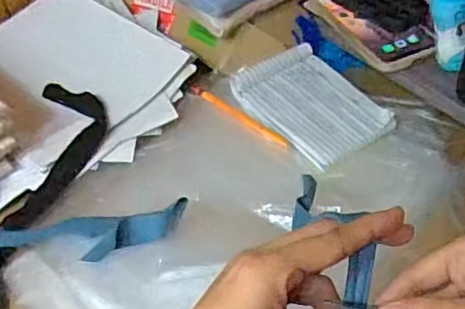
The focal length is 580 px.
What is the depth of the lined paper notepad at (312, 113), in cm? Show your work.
Edge pixels: (230, 77), (395, 124)
Real size across the line of sight: about 18.6 cm
Size in the image = sqrt((395 - 230)^2 + (124 - 77)^2) = 172 px
Distance from the camera = focal length * real size / size in the image = 580 * 18.6 / 172 = 62.7 cm
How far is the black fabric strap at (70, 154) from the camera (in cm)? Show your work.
Edge pixels: (59, 84), (12, 230)
Real size across the line of sight: about 15.7 cm
Size in the image = sqrt((59 - 12)^2 + (230 - 84)^2) = 153 px
Distance from the camera = focal length * real size / size in the image = 580 * 15.7 / 153 = 59.5 cm
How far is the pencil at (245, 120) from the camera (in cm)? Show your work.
Edge pixels: (193, 87), (286, 147)
Real size across the line of sight: about 12.0 cm
Size in the image = sqrt((286 - 193)^2 + (147 - 87)^2) = 111 px
Distance from the camera = focal length * real size / size in the image = 580 * 12.0 / 111 = 62.7 cm
